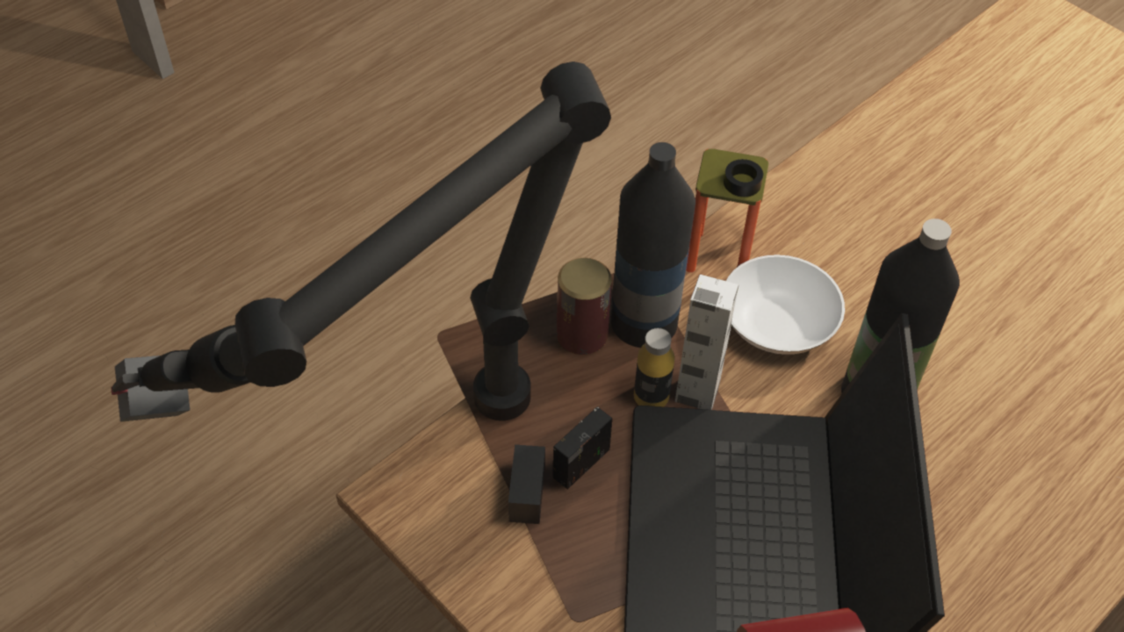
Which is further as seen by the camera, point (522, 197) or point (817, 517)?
point (817, 517)

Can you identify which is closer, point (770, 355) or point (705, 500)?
point (705, 500)

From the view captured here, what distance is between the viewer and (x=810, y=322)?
168.7 cm

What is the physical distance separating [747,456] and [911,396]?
0.260m

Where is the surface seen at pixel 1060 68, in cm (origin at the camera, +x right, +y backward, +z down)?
(77.2, -200.5, -38.3)

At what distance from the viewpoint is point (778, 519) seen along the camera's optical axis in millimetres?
1498

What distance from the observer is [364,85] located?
2872 mm

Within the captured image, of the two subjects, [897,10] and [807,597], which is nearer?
[807,597]

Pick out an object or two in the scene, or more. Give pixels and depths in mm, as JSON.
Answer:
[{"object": "bottle", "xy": [654, 369], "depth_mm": 1537}, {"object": "block", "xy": [527, 484], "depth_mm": 1484}]

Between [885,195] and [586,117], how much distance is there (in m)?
0.747

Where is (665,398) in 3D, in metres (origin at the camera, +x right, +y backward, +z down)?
(0.127, -1.594, 0.102)

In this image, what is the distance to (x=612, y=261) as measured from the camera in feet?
8.438

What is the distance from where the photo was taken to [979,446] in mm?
1581

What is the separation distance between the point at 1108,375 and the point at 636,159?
1288 millimetres

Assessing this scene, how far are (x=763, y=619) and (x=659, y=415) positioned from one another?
285mm

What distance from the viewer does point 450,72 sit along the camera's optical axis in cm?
290.2

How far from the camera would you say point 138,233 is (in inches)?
102.18

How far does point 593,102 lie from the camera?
1.215 metres
